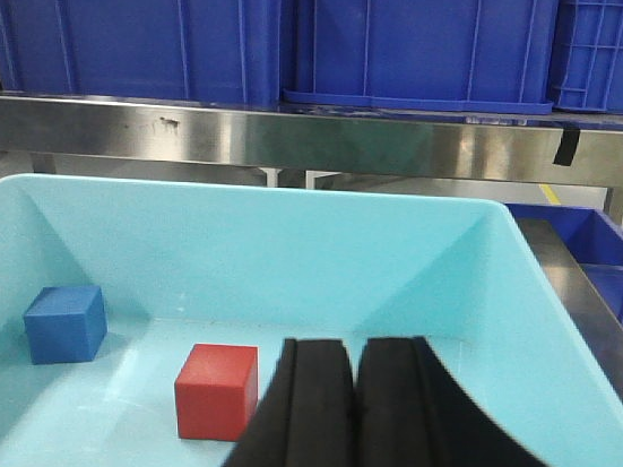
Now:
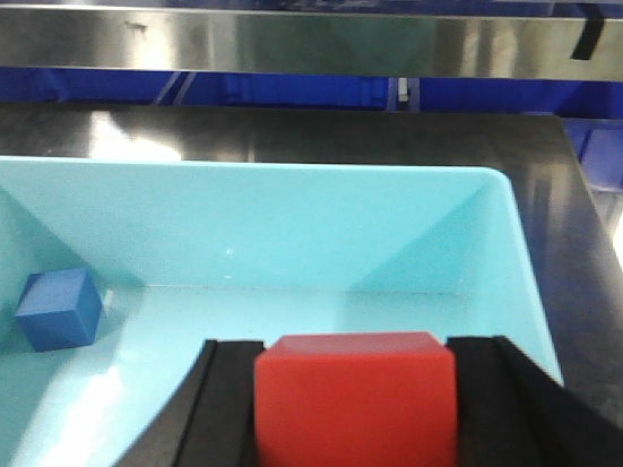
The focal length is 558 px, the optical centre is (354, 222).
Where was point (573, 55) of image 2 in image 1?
[555, 161]
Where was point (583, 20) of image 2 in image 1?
[561, 130]
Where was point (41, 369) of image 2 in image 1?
[38, 379]
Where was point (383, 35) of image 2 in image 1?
[387, 136]
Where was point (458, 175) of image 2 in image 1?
[459, 205]
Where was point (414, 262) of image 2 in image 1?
[418, 299]
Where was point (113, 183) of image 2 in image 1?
[142, 204]
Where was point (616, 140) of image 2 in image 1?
[606, 286]
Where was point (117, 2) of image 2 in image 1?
[155, 103]
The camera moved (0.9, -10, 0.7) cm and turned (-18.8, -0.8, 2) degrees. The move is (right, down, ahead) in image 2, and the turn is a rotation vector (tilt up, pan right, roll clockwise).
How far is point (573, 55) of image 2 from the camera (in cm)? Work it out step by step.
Match in image 1: (555, 161)
Lens distortion: small
Corrected for the turn = (555, 161) rotated by (18.8, 0.8, -2) degrees = (579, -48)
Disparity in y = -48 − 55 = -103 px
Pixels from centre = -48 − 222 = -270 px
Depth = (focal length × move down − pixels from centre × move ahead) ÷ disparity = (558 × (-10) − (-270) × 0.7) ÷ (-103) = (-5580 − (-189)) ÷ (-103) = -5391 ÷ (-103) = 52.3 cm
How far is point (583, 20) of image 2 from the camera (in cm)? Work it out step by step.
Match in image 1: (561, 130)
Lens distortion: small
Corrected for the turn = (561, 130) rotated by (18.8, 0.8, -2) degrees = (589, -87)
Disparity in y = -87 − 20 = -107 px
Pixels from centre = -87 − 222 = -309 px
Depth = (focal length × move down − pixels from centre × move ahead) ÷ disparity = (558 × (-10) − (-309) × 0.7) ÷ (-107) = (-5580 − (-216.3)) ÷ (-107) = -5363.7 ÷ (-107) = 50.1 cm
